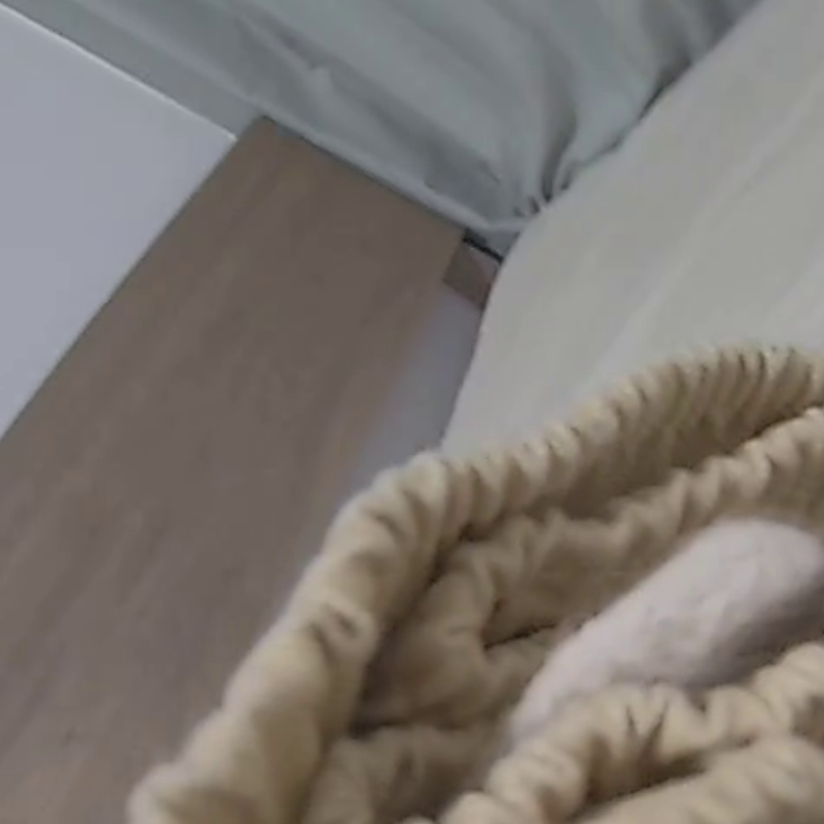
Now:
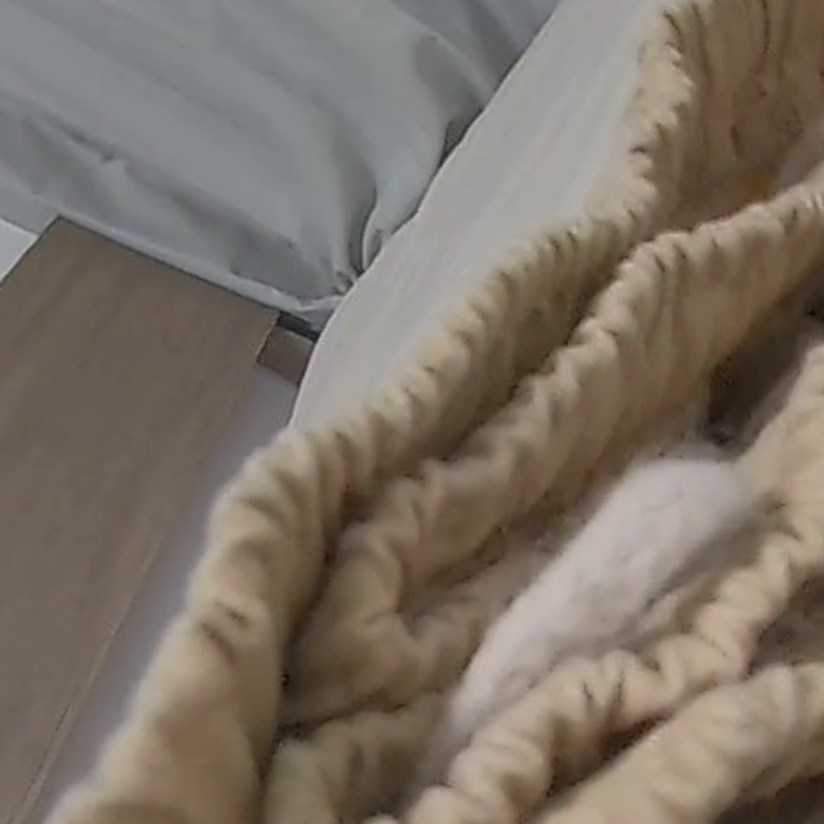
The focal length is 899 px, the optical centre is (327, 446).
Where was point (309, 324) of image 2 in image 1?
[492, 246]
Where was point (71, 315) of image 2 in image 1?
[274, 213]
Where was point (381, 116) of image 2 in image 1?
[597, 56]
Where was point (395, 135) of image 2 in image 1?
[606, 75]
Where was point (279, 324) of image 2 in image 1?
[465, 241]
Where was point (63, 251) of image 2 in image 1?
[264, 151]
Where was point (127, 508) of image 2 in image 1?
[329, 396]
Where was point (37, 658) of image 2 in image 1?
[249, 527]
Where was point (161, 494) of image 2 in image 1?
[360, 386]
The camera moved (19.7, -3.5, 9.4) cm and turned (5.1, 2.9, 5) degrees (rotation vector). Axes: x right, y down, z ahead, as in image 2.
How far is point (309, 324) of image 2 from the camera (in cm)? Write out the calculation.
Same point in image 1: (492, 246)
Lens distortion: small
With the camera's turn undone = (492, 246) rotated by (-5.1, -2.9, -5) degrees = (429, 318)
Parallax in x = 429 - 309 = 120 px
Pixels from centre = 429 - 327 = 102 px
Depth = (focal length * move right - pixels from centre * move ahead) / parallax = (899 * 19.7 - 102 * 9.4) / 120 = (17710.3 - 958.8) / 120 = 16751.5 / 120 = 139.6 cm
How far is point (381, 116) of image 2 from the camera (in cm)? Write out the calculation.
Same point in image 1: (597, 56)
Lens distortion: too large to triangulate
Depth ≈ 111.3 cm
